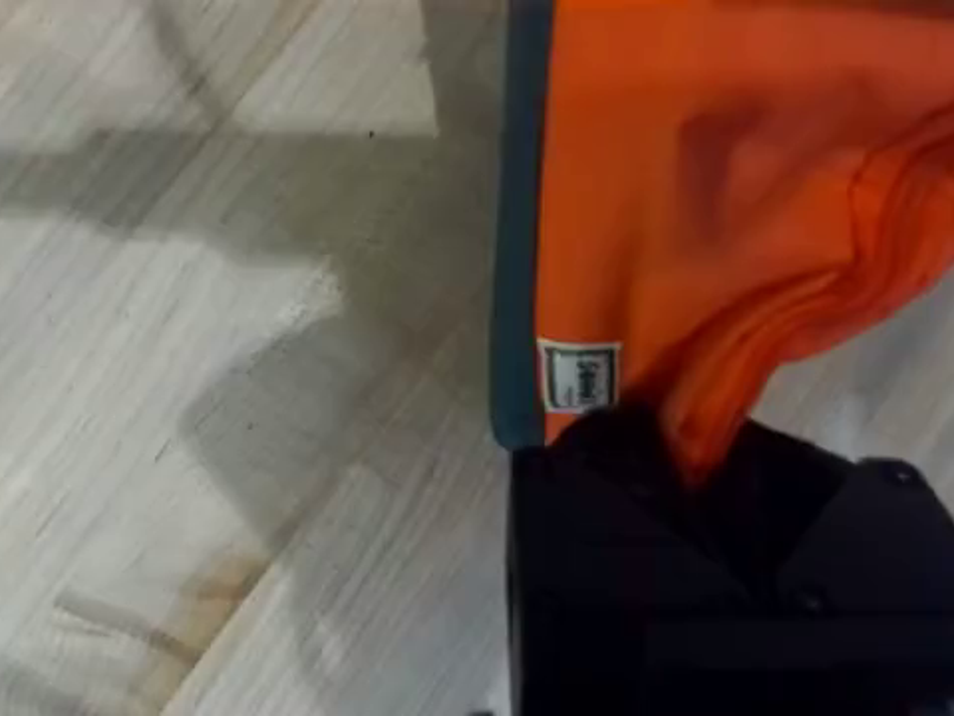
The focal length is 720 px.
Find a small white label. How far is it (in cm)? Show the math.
Pixel: (579, 364)
Opposite edges: (544, 376), (618, 378)
Apparent span = √((618 - 544)² + (378 - 376)²) = 74 px
True span ≈ 1.8 cm
Distance = focal length × true span / apparent span = 720 × 1.8 / 74 = 17.5 cm
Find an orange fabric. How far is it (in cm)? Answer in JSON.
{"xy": [760, 217], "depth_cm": 14.7}
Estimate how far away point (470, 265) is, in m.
0.24
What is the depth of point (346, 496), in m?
0.23
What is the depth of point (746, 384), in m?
0.16
